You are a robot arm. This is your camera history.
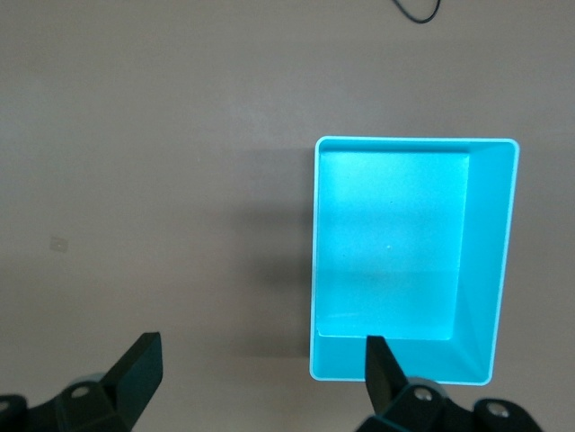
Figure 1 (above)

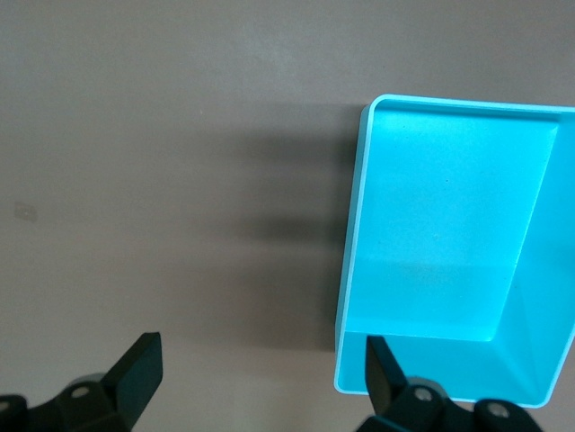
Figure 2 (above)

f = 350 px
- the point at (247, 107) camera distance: 0.391 m
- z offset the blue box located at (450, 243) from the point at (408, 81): 0.058 m
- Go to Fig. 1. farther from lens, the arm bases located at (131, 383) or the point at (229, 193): The point at (229, 193)
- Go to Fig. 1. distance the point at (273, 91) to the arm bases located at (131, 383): 0.453 m
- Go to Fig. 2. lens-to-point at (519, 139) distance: 0.390 m
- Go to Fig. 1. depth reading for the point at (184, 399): 0.587 m
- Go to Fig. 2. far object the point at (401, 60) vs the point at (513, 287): The point at (513, 287)
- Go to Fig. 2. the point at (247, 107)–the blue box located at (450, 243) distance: 0.297 m
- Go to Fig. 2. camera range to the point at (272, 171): 0.413 m
